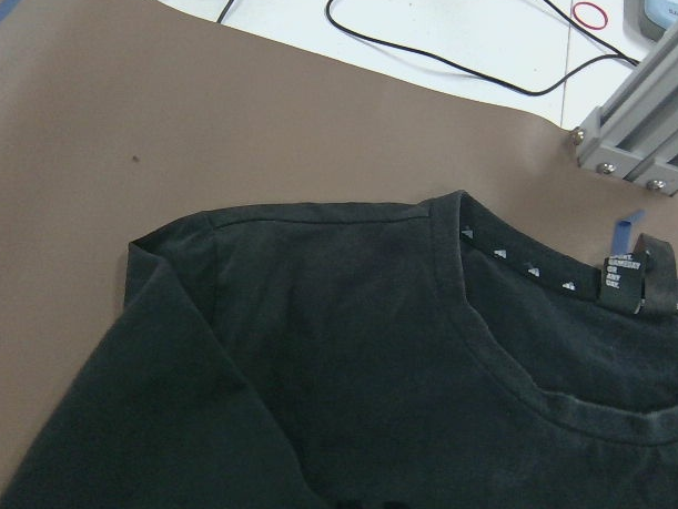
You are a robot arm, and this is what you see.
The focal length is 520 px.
Input: Range to the spot at <100, 33>?
Output: 12.5 inches.
Input: Can you tell how far the spot at <616, 194> is from the camera?
Output: 12.5 inches.
Input: Looking at this photo, what's the depth of the spot at <499, 492>?
Output: 9.1 inches.
Input: distance from the spot at <616, 194> to the spot at <215, 452>?
Output: 10.7 inches.
Input: Let me know the depth of the spot at <351, 321>.
Output: 10.0 inches.
Input: Which is nearer to us in this shot, the spot at <212, 13> or the spot at <130, 354>?
Output: The spot at <130, 354>.
Input: How far away from the viewer does the spot at <215, 452> sit?
Output: 8.6 inches.
